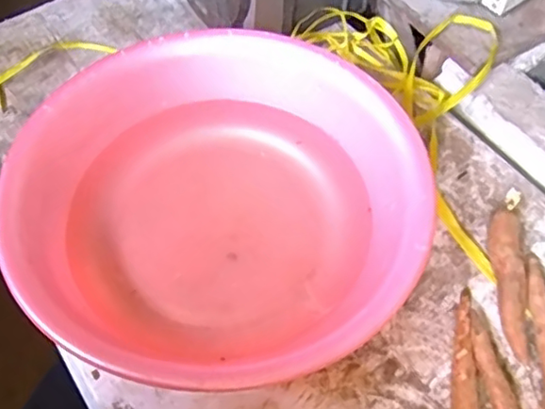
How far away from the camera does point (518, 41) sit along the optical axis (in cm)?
81.7

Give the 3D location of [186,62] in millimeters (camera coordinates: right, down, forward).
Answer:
(-103, -168, 703)

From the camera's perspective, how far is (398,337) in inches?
24.16

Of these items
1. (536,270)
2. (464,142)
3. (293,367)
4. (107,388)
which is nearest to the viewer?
(293,367)

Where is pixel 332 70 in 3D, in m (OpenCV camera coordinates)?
(0.065, -0.149, 0.675)

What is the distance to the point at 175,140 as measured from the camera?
0.699m

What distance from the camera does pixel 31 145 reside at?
616 mm

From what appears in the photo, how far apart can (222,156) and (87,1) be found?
0.421m

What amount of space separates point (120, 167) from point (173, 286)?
156 mm

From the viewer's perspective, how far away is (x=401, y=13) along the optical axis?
2.854 feet

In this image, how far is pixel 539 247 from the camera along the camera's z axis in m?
0.675

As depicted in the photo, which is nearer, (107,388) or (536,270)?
(107,388)

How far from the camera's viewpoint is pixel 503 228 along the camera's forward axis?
2.155 ft

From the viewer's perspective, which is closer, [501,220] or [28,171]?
[28,171]

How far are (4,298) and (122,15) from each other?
0.737 m

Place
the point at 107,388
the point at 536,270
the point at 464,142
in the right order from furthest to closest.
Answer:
the point at 464,142, the point at 536,270, the point at 107,388

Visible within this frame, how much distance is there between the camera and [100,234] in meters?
0.637

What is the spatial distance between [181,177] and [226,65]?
14.4cm

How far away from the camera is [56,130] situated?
2.097 feet

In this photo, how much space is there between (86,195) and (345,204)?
0.951ft

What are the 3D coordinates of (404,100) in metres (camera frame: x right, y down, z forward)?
(0.168, -0.133, 0.784)

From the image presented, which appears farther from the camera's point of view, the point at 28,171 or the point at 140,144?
the point at 140,144

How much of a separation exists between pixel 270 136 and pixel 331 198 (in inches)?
4.16
